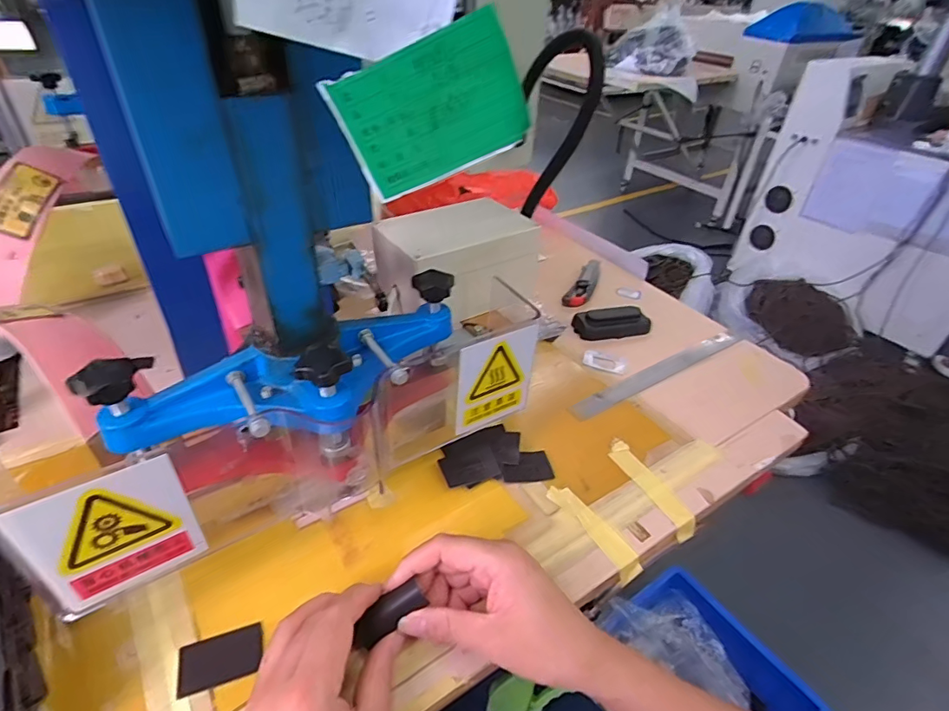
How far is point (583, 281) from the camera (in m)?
0.796
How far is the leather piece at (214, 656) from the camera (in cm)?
35.6
